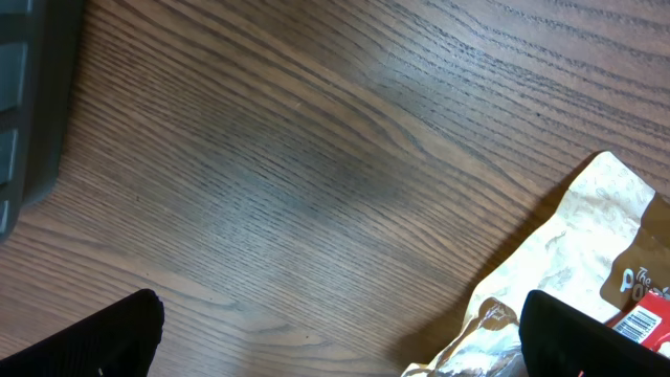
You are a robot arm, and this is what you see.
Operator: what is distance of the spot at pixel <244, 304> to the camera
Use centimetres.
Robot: ~23.1 cm.
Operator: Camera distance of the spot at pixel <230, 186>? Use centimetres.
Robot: ~19.7 cm.
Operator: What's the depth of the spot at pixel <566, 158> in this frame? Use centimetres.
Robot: ~18.3 cm.
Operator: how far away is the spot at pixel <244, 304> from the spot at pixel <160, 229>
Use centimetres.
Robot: ~7.4 cm.
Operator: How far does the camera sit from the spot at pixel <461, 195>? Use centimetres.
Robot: ~19.3 cm.
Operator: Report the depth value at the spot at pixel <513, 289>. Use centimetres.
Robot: ~20.2 cm.
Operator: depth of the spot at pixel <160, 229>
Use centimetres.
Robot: ~21.1 cm.
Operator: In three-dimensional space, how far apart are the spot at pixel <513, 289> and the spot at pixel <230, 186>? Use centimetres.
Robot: ~17.8 cm.
